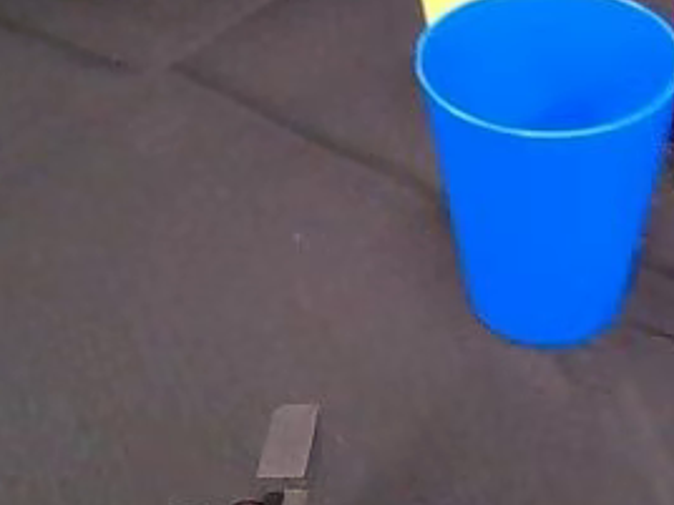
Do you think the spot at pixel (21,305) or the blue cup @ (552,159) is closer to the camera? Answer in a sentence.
Measured from the camera, the closer of the spot at pixel (21,305) and the blue cup @ (552,159) is the blue cup @ (552,159).
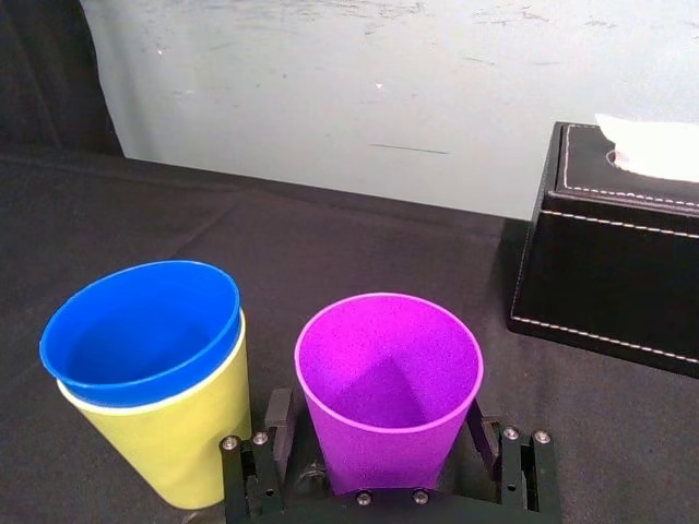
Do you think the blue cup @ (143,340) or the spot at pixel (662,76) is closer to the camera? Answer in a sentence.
Measured from the camera, the closer of the blue cup @ (143,340) and the spot at pixel (662,76) is the blue cup @ (143,340).
